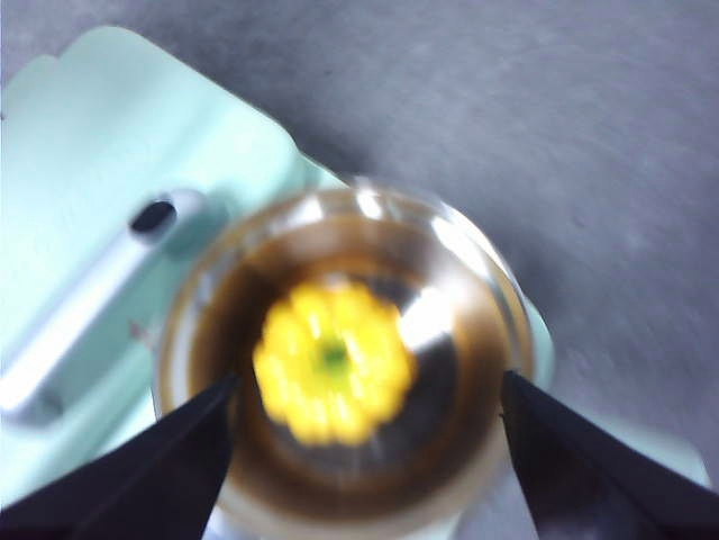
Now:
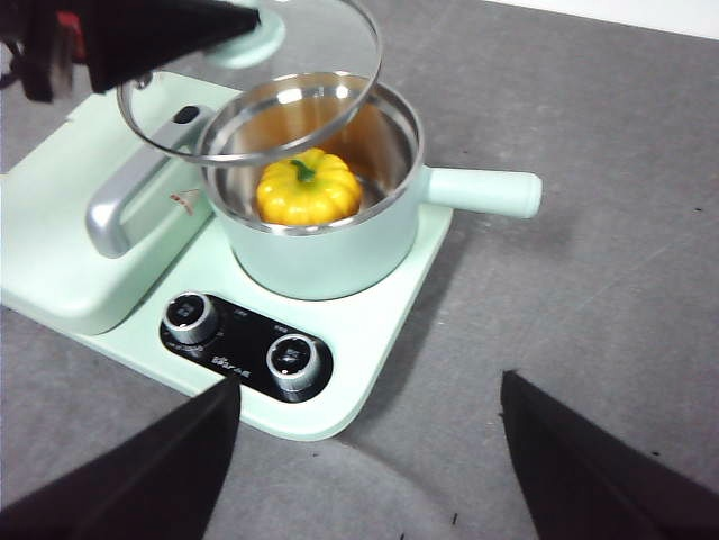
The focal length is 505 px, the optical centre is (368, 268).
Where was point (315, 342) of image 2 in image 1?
out of view
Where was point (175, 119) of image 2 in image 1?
[133, 224]
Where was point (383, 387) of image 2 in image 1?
out of view
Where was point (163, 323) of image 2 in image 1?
hidden
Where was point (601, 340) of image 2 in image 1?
out of view
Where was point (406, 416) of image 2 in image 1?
out of view
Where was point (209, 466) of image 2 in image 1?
on the gripper
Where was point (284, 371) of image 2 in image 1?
out of view
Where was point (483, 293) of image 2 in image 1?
hidden
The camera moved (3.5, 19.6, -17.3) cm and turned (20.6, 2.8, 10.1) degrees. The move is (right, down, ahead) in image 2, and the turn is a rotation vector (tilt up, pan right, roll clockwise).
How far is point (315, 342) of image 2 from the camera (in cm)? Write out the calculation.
Same point in image 1: out of view, so can't triangulate
Depth by eye ~ 35.2 cm
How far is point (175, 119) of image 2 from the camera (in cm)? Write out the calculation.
Same point in image 1: (133, 224)
Lens distortion: small
With the camera's turn undone = (133, 224) rotated by (-20.6, -2.8, -10.1) degrees = (102, 458)
Shift in y = 458 - 119 = 339 px
Pixels from centre = 458 - 268 = 190 px
Depth = (focal length * move down - pixels from centre * move ahead) / shift = (505 * 19.6 - 190 * (-17.3)) / 339 = (9898 - (-3287)) / 339 = 13185 / 339 = 38.9 cm
